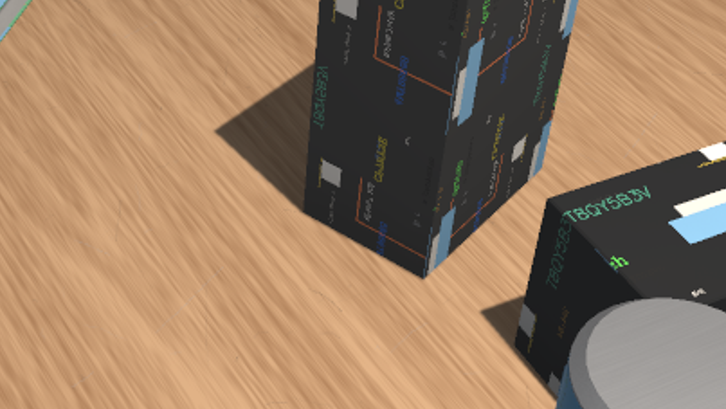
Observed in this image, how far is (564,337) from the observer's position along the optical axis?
1.685 feet

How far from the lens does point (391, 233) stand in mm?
572

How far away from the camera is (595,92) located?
2.271 ft

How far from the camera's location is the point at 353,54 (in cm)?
53.3

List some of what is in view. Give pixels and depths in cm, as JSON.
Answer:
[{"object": "box", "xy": [444, 31], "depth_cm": 49.9}]
